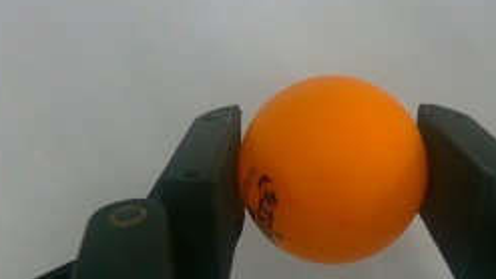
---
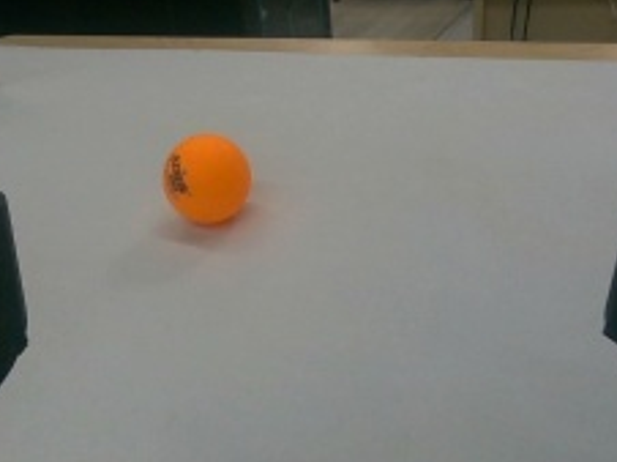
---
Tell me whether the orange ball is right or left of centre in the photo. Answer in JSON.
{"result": "left"}

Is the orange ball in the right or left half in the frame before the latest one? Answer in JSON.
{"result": "right"}

